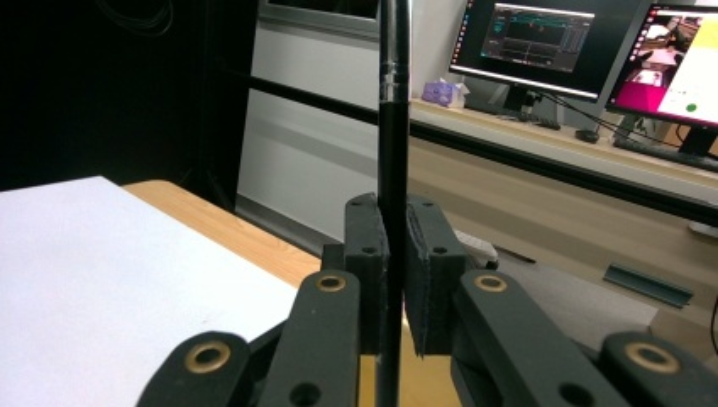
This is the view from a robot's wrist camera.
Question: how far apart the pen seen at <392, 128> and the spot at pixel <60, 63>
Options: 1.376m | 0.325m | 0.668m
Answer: 1.376m

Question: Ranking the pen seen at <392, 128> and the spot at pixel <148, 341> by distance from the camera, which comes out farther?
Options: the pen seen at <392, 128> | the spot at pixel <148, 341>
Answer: the spot at pixel <148, 341>

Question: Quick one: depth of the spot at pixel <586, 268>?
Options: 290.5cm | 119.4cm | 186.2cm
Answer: 119.4cm

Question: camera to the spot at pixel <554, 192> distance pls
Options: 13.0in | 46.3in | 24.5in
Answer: 46.3in

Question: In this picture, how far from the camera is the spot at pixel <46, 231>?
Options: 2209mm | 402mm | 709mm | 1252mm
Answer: 402mm

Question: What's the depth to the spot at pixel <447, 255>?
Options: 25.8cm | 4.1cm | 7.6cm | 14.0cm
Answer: 7.6cm

